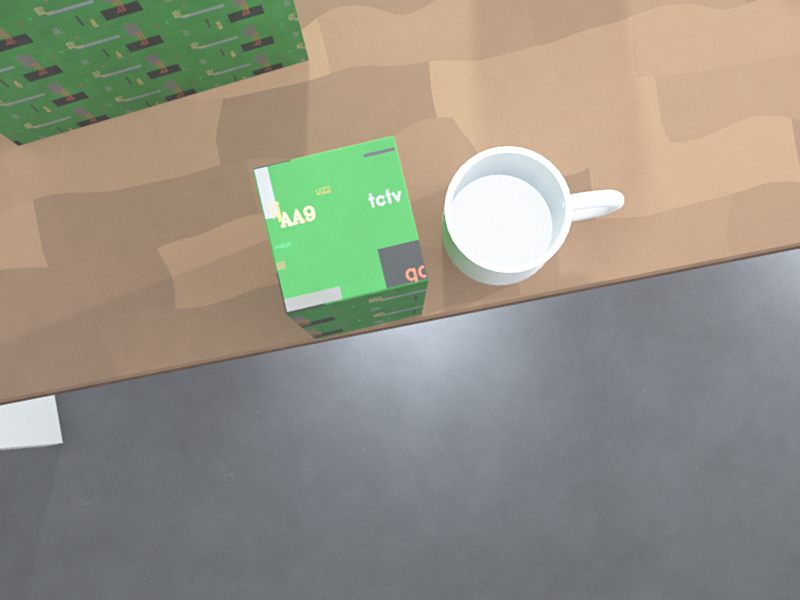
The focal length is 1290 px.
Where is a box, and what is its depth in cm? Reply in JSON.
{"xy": [343, 238], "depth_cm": 61.2}
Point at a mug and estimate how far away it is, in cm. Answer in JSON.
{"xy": [512, 214], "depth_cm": 82.2}
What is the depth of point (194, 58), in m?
0.76
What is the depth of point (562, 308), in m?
1.60
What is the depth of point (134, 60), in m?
0.73
